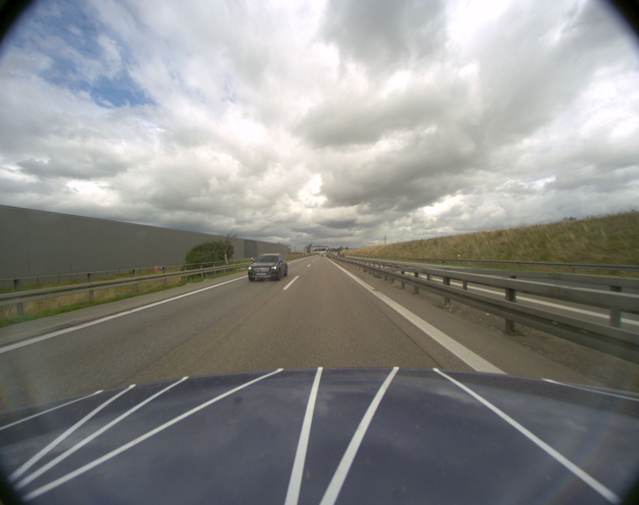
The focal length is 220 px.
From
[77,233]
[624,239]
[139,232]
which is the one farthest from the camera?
[139,232]

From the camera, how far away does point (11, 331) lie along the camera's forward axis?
5765 mm

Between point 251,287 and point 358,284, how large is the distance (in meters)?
5.58

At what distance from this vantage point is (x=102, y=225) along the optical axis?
60725 millimetres

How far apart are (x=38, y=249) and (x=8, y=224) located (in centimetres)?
651

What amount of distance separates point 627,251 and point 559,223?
12.3m

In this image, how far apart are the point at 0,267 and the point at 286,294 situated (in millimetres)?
66791

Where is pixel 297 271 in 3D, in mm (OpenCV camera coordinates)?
(-2116, 1534, 20847)

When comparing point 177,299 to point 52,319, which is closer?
point 52,319

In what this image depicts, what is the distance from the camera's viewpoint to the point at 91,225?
5810 cm

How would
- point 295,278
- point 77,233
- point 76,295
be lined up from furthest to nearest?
point 77,233
point 295,278
point 76,295

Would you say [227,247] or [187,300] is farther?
[227,247]

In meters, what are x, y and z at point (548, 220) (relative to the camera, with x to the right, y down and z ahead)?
(31.07, -4.76, 30.63)

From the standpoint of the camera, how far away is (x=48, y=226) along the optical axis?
161 feet

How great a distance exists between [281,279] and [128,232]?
78.4m

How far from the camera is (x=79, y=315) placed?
23.1ft

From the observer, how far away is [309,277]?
1555 cm

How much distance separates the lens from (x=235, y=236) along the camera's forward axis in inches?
1060

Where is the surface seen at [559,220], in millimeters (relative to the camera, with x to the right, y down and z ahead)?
(31348, -4564, 29434)

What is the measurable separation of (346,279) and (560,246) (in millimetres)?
27044

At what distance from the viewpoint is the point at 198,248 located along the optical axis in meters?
26.3

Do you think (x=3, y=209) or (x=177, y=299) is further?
(x=3, y=209)

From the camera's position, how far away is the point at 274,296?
30.1ft
